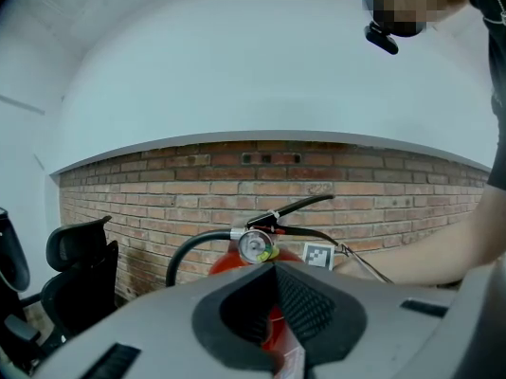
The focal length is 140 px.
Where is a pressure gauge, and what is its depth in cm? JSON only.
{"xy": [256, 246], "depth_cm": 14.2}
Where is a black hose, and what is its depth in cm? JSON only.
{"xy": [194, 242], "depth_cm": 16.0}
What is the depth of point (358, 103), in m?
0.39
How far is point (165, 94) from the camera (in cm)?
40.9
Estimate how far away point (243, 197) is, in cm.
54.7
